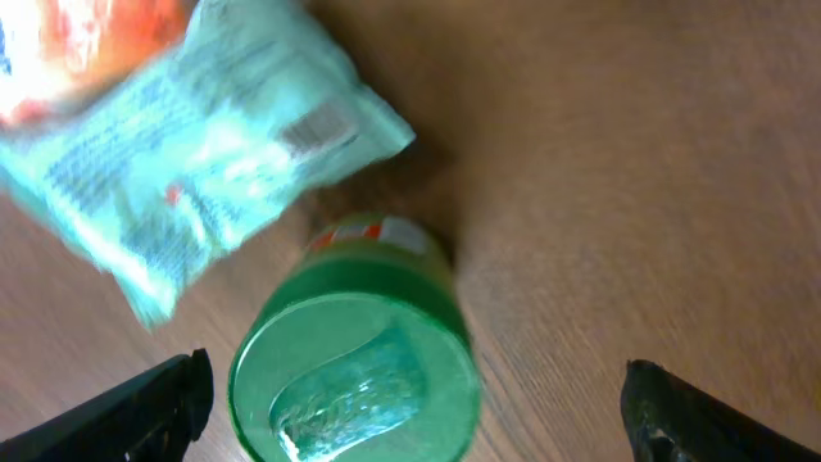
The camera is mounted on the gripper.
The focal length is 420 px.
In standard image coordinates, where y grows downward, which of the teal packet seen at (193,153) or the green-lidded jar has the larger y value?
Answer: the green-lidded jar
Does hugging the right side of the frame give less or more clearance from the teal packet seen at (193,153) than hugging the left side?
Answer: more
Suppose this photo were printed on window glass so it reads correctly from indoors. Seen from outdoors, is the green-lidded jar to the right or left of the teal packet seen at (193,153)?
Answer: left
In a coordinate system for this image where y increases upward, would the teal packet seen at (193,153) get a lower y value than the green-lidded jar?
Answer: no
